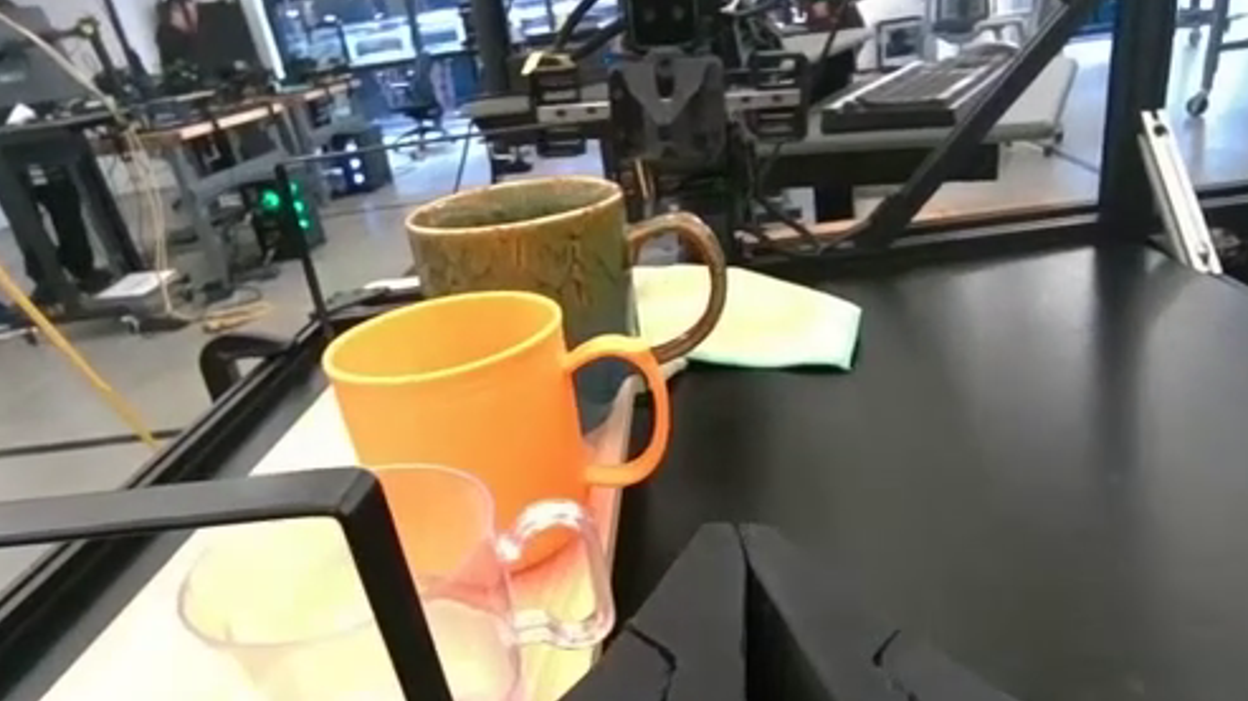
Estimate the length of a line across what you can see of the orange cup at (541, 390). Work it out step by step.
Actual span ≈ 10.7 cm
Endpoints: (356, 446), (652, 357)
Span in the image = √((652 - 356)² + (446 - 357)²) = 309 px
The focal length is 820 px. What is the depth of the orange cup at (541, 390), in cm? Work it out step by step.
Depth = focal length · actual span / span in the image = 820 · 10.7 / 309 = 28.4 cm
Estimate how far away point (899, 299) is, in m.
0.629
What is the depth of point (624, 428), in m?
0.418
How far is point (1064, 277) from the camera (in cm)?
62.7
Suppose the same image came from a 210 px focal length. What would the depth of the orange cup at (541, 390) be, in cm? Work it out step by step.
Depth = focal length · actual span / span in the image = 210 · 10.7 / 309 = 7.3 cm
